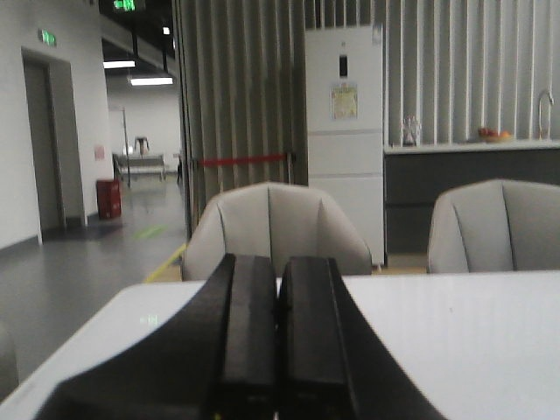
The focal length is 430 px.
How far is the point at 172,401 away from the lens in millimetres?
64

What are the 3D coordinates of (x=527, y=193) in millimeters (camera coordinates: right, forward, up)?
(621, 1090, -8)

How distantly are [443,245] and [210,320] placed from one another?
3.358ft

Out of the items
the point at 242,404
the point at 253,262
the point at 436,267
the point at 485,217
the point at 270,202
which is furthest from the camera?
the point at 270,202

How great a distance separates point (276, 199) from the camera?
1215 mm

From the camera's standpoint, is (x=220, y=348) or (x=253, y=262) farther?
(x=253, y=262)

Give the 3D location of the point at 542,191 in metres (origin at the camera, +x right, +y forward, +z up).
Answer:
(0.656, 1.083, -0.002)

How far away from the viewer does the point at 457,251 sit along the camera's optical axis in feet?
3.409

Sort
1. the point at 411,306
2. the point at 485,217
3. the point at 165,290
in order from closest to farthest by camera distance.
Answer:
the point at 411,306, the point at 165,290, the point at 485,217

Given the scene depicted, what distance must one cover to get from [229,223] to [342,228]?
0.303m

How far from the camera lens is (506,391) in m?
0.491

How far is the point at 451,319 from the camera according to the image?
2.236 ft

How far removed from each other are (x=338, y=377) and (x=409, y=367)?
0.540 metres

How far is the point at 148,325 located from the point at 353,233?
59.1 cm

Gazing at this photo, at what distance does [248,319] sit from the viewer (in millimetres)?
88

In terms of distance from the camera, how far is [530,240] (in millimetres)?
1065

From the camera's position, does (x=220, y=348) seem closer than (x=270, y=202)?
Yes

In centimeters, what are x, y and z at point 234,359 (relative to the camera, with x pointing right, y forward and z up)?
(-0.8, 7.7, -3.0)

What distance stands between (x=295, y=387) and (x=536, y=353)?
24.59 inches

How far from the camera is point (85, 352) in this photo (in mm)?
631

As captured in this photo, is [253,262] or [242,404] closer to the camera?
[242,404]

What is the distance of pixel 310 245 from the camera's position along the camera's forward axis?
1161 millimetres
